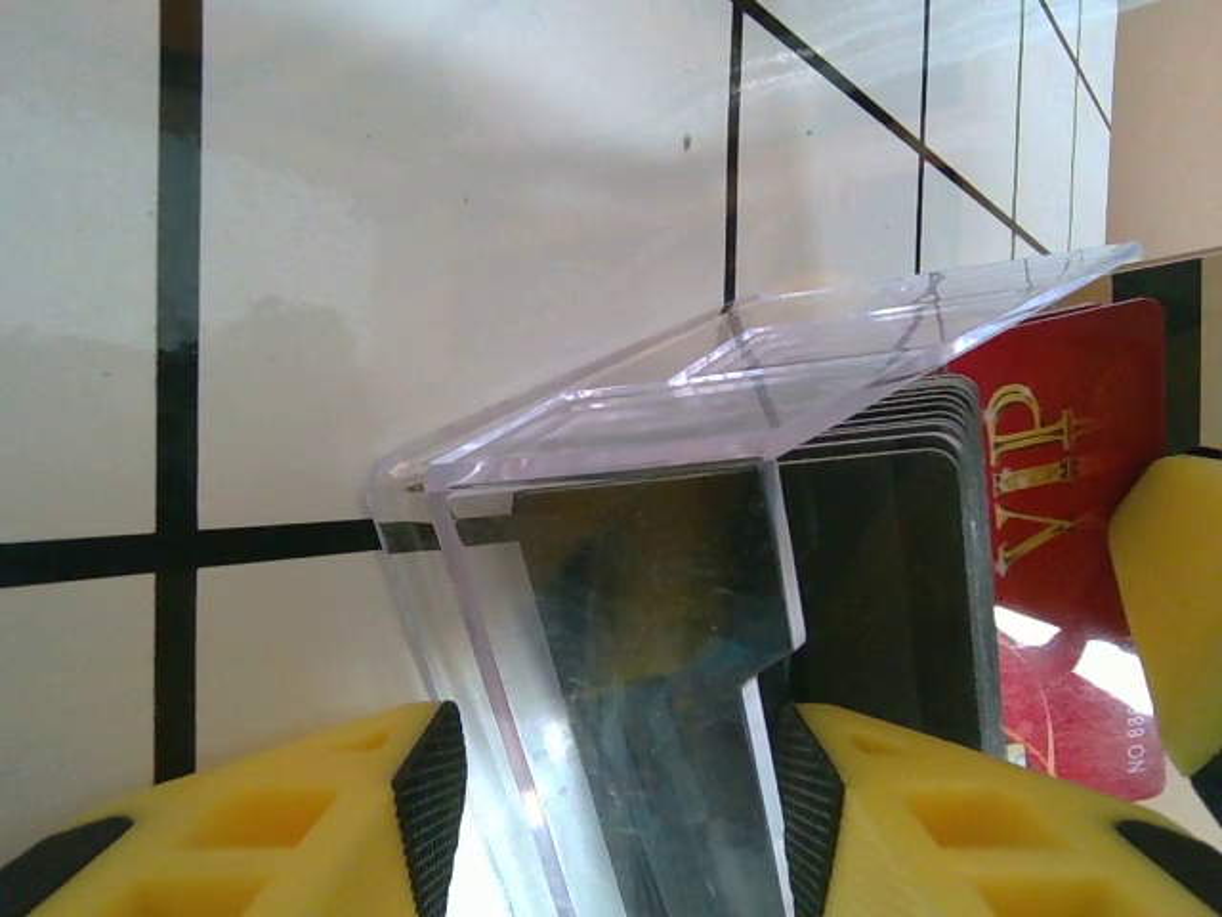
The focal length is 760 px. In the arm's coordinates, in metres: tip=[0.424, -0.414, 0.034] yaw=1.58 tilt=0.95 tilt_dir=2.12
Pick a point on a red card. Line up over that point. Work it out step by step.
Red card: pixel (1072, 381)
Where the gripper would land: (515, 703)
Offset right in the image ≈ 0.050 m
Offset up in the image ≈ 0.046 m
Image right, in the arm's axes = (cos(yaw), sin(yaw)) = (cos(1.58), sin(1.58)) = (-0.009, 1.000)
Image up, in the arm's axes = (-sin(yaw), cos(yaw)) = (-1.000, -0.009)
Move = offset right × image right + offset up × image up = 0.050 × (-0.009, 1.000) + 0.046 × (-1.000, -0.009) = (-0.046, 0.050) m
New position = tip + move = (0.424, -0.414) + (-0.046, 0.050) = (0.378, -0.364) m
Distance to move = √((-0.046)² + 0.050²) = 0.068 m
Lined up before moving (within 0.02 m)? 0.068 ≥ 0.02, so no
